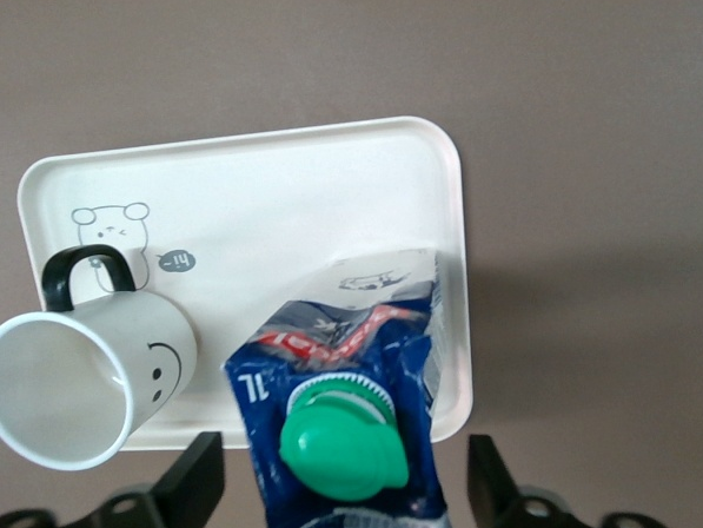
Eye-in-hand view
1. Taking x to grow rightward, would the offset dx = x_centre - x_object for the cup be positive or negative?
positive
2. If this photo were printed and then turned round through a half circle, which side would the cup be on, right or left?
right
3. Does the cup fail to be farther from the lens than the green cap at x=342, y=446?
no
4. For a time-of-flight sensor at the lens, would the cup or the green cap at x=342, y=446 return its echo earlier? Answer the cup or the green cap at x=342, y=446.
the green cap
